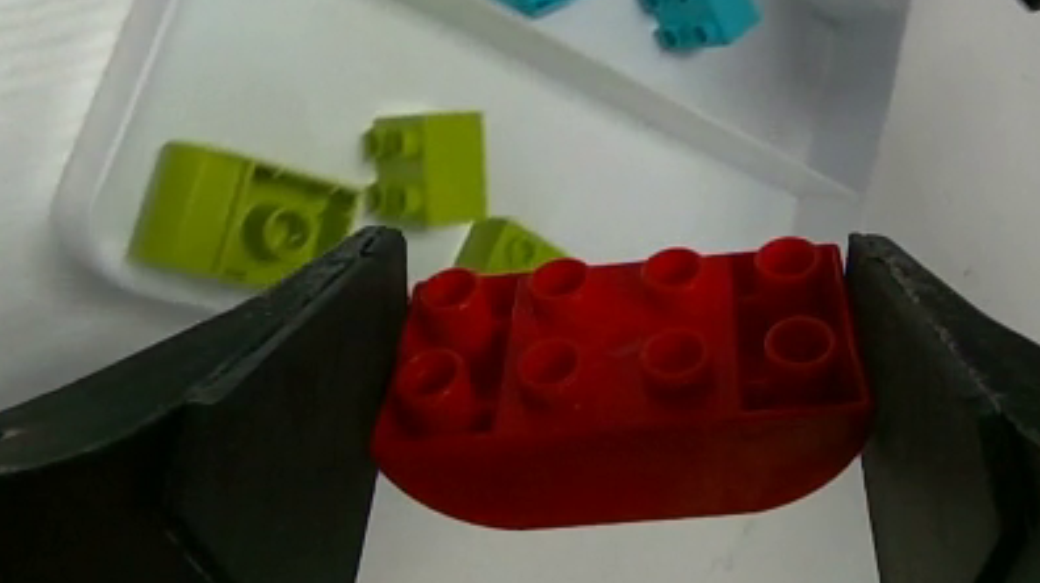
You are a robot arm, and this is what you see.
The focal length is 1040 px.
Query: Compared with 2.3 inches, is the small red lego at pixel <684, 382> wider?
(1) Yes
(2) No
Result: 2
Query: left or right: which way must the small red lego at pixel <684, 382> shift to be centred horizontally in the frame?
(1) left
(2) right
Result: 1
